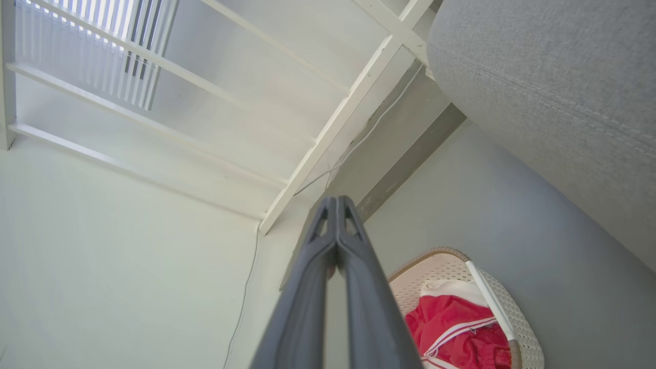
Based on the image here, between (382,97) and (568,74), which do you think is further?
(382,97)

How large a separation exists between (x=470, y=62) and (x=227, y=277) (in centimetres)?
103.1

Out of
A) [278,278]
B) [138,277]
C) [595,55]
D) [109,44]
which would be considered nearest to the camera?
[595,55]

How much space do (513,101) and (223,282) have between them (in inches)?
41.47

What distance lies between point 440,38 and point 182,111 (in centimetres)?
84.1

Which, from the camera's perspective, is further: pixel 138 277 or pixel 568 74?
pixel 138 277

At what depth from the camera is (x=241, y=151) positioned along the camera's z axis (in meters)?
0.962

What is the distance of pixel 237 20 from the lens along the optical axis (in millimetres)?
586

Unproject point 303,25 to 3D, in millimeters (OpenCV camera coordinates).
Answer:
(-70, -457, 719)

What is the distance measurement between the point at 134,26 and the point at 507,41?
2.763 feet

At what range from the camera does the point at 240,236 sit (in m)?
1.008

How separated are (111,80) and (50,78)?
14.0 cm

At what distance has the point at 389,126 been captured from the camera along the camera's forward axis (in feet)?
2.556

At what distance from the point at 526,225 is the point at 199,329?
1.082 m

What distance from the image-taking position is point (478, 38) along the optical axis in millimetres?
253

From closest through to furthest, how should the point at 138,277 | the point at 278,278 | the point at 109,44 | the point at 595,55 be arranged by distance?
the point at 595,55 < the point at 109,44 < the point at 138,277 < the point at 278,278

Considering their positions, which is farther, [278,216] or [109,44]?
[278,216]

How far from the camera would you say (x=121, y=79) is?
722mm

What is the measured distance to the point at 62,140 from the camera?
73.1 cm

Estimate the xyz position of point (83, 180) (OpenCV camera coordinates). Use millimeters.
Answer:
(-774, -12, 768)

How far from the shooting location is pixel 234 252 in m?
0.998

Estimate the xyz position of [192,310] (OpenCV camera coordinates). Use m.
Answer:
(-0.502, 0.472, 0.919)

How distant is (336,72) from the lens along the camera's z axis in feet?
2.606
